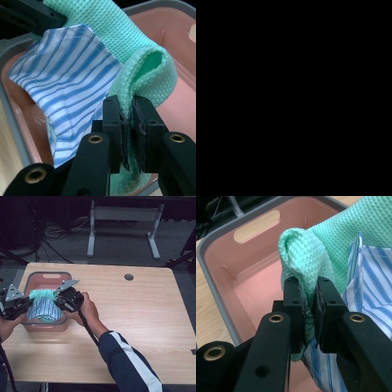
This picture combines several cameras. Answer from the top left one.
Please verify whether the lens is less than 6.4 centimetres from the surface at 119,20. No
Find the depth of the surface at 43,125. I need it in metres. 0.236 metres
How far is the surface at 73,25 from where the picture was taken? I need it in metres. 0.117 metres
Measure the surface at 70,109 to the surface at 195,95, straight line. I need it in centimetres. 22.1 centimetres
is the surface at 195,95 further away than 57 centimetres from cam No
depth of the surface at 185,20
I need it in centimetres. 25.7 centimetres
